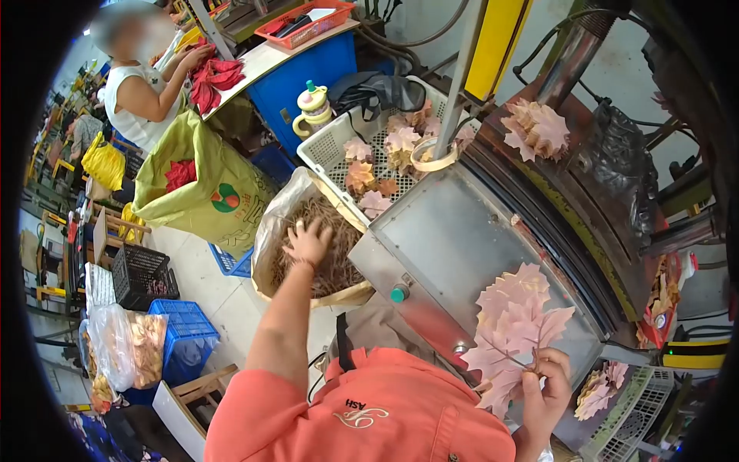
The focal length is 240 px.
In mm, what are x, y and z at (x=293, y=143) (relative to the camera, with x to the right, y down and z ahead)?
(-353, -367, 840)

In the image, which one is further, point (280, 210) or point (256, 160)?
point (256, 160)

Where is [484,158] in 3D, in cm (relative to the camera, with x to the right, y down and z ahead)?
(16.9, -13.0, 35.4)

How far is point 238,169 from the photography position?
67.9 cm

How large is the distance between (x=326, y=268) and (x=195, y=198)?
42.6cm

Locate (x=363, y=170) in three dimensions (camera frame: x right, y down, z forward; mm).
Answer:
(-57, -199, 693)

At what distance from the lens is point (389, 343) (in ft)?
1.306

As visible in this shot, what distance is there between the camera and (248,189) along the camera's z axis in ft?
2.322

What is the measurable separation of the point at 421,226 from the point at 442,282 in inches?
3.81

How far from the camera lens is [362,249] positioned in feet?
1.298

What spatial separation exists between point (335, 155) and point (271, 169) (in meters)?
0.597

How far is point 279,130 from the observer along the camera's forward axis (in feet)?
2.567

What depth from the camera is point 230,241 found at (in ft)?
2.562

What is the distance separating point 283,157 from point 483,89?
998 mm

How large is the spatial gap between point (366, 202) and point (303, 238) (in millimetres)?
225

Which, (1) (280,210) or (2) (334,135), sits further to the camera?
(2) (334,135)

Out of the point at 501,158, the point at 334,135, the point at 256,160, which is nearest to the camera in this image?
the point at 501,158

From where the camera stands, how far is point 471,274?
1.192 ft

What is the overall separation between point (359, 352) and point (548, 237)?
1.248 feet

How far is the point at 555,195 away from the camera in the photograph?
290mm

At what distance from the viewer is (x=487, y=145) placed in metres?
0.343

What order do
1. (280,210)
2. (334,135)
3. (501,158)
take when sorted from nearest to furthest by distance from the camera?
(501,158), (280,210), (334,135)
